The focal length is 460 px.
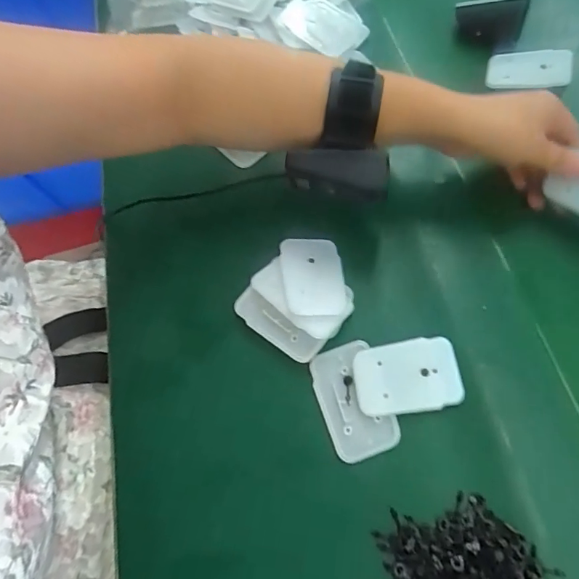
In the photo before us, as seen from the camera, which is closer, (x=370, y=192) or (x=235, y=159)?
(x=370, y=192)

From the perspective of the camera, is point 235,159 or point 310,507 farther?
point 235,159

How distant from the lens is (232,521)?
32.1 cm

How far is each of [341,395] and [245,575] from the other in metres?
0.114

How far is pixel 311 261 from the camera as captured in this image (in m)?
0.340

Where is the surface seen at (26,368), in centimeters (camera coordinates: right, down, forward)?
(-14.0, 3.9, 27.7)

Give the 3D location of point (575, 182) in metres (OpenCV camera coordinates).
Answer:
(0.210, -0.078, 0.304)

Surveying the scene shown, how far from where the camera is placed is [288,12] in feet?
1.350

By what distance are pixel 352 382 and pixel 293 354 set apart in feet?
0.145

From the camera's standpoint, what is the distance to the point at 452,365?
308mm

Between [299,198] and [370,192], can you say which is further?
[299,198]

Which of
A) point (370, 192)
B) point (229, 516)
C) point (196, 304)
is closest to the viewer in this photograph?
point (370, 192)

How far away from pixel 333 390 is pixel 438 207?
0.167 m

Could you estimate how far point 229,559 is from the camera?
12.34 inches

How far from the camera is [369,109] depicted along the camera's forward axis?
28.0 centimetres

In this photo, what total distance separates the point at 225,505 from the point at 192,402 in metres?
0.068

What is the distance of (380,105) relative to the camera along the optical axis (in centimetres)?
28.0

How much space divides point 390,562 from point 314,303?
6.14 inches

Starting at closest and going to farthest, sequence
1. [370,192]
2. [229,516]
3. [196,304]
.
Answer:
[370,192], [229,516], [196,304]

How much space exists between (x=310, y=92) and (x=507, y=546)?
0.294 metres

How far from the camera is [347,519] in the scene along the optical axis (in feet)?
1.001

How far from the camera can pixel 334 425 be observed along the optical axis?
31.8 cm

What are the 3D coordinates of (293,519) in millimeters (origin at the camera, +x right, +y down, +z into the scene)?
(6, 138, 315)
